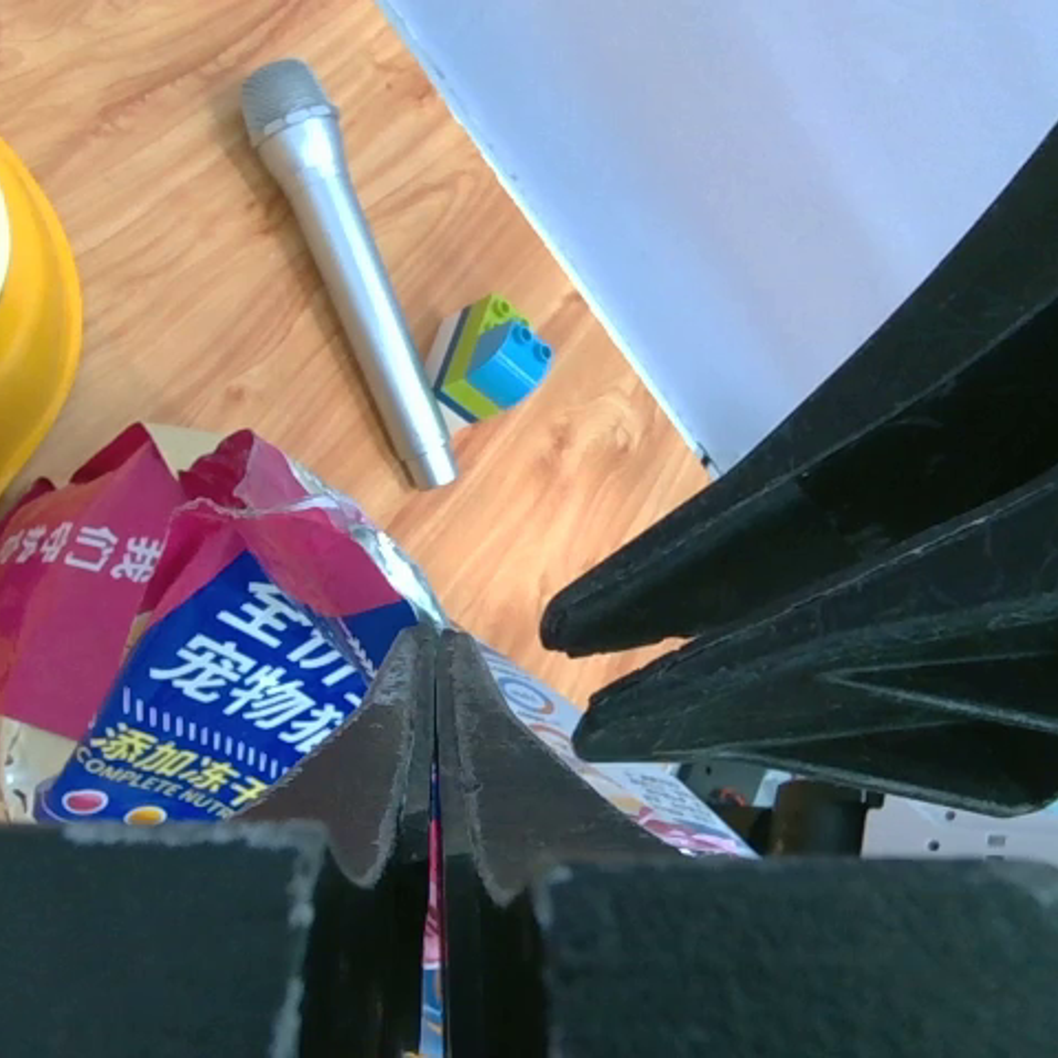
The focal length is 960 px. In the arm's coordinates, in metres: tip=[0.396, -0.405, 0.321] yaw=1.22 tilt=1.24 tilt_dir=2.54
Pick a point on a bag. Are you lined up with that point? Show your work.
Bag: at (157, 640)
Going straight down, the gripper lands at: (168, 702)
Error right in the picture ~ -0.007 m
Error up in the picture ~ 0.013 m
Picture right, in the arm's axes = (cos(yaw), sin(yaw)) = (cos(1.22), sin(1.22)) = (0.344, 0.939)
Picture up, in the arm's axes = (-sin(yaw), cos(yaw)) = (-0.939, 0.344)
Move = error right * picture right + error up * picture up = -0.007 * (0.344, 0.939) + 0.013 * (-0.939, 0.344) = (-0.015, -0.002) m
Target = tip + move = (0.396, -0.405) + (-0.015, -0.002) = (0.381, -0.407) m
Length of the move = sqrt((-0.015)**2 + (-0.002)**2) = 0.015 m
Lined up (within 0.02 m)? 0.015 < 0.02, so yes
